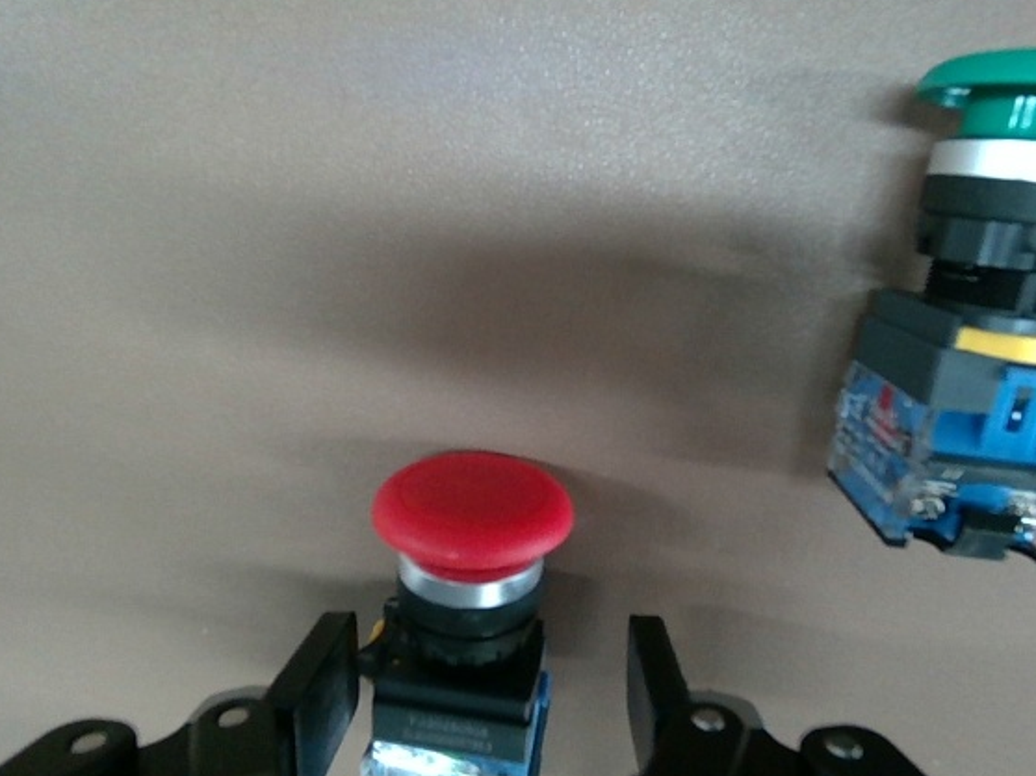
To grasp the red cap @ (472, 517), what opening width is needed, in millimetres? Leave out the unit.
38
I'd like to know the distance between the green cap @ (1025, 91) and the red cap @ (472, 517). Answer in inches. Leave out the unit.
4.4
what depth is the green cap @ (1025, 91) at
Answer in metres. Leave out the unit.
0.106
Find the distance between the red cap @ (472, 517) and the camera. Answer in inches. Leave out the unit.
5.3
